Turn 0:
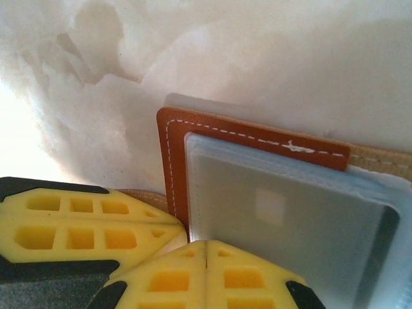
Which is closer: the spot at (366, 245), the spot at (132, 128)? The spot at (366, 245).
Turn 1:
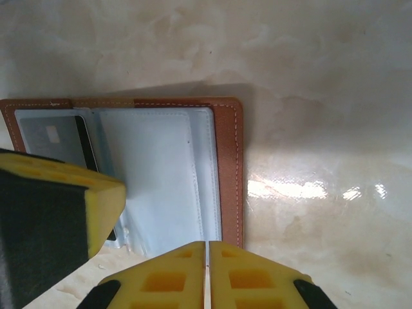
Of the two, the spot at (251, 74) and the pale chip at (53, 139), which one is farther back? The pale chip at (53, 139).
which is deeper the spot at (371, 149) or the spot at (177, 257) The spot at (371, 149).
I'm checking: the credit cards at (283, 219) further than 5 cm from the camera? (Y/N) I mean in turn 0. Y.
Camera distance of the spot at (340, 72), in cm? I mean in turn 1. Roughly 10.6 cm.
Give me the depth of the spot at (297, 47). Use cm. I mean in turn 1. Roughly 10.7 cm.
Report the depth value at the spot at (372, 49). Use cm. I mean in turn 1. Roughly 10.0 cm.
